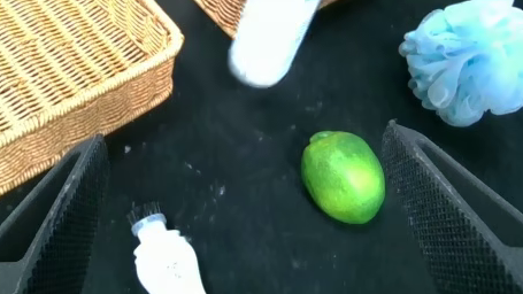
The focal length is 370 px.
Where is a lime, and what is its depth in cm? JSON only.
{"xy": [343, 177], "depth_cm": 29.4}
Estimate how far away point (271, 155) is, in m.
0.35
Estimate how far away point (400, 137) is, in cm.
10.8
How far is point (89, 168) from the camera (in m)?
0.10
